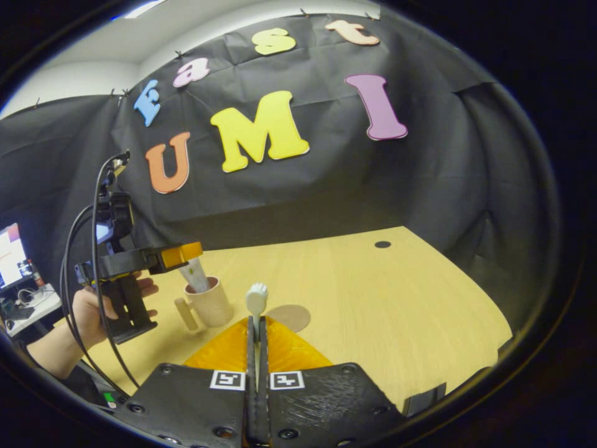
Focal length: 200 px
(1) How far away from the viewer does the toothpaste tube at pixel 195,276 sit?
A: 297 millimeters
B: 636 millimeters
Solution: A
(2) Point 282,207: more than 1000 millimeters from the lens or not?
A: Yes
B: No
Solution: B
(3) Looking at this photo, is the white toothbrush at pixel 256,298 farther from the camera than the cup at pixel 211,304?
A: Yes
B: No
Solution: B
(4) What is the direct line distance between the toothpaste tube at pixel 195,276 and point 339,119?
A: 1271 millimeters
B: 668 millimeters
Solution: B
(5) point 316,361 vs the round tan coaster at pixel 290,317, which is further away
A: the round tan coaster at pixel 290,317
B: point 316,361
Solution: A
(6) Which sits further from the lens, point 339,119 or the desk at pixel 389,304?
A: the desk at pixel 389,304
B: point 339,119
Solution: B
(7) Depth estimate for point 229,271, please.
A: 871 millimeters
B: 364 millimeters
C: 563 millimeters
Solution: C
